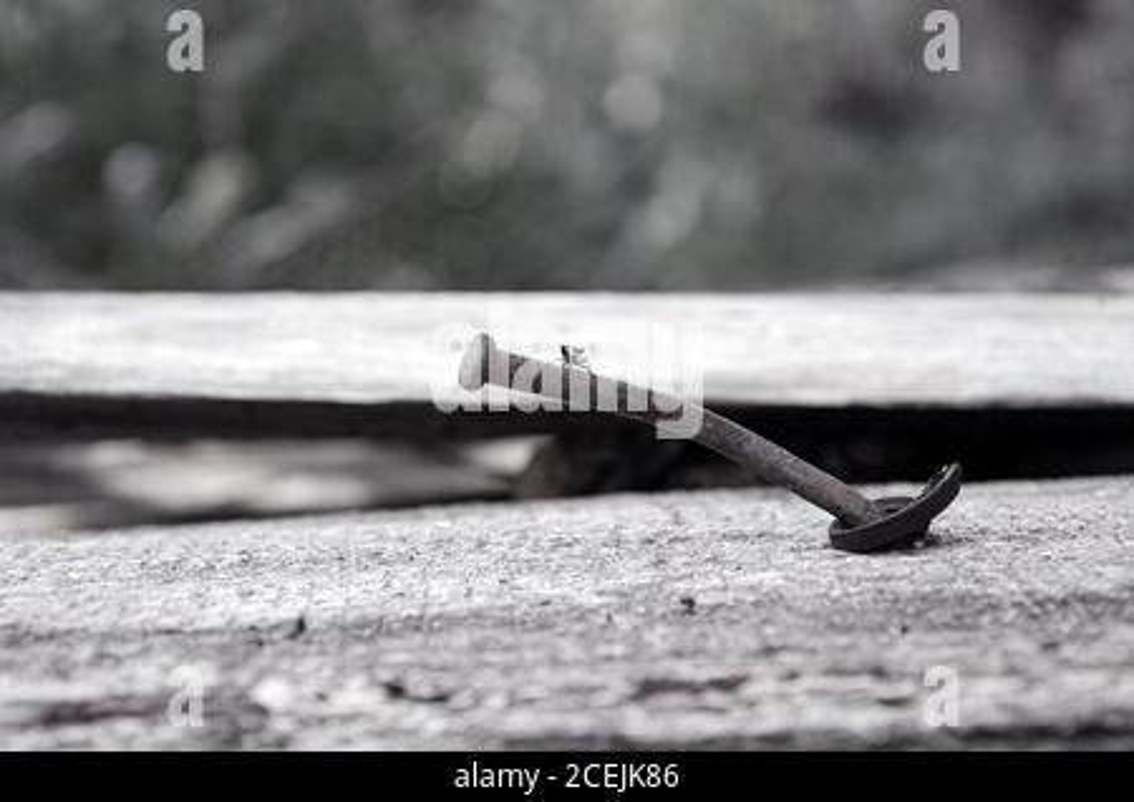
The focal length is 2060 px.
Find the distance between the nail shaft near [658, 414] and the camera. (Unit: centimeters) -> about 27.1 centimeters
